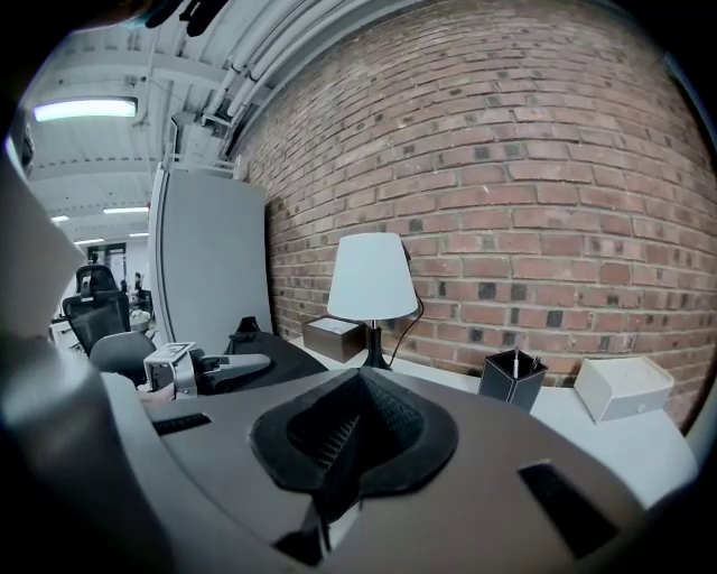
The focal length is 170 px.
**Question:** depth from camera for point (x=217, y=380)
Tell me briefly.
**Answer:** Looks like 7.0 in.

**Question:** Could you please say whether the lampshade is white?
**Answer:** Yes, it's white.

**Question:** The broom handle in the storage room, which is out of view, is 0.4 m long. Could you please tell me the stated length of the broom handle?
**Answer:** 0.4 m

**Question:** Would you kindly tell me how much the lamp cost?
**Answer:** I'm afraid the photo can't tell me the lamp's price.

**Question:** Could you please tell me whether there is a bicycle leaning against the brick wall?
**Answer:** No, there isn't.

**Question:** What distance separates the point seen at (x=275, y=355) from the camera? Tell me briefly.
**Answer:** Depth: 10.0 in.

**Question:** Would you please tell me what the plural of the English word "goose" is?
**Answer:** The plural of "goose" is "geese".

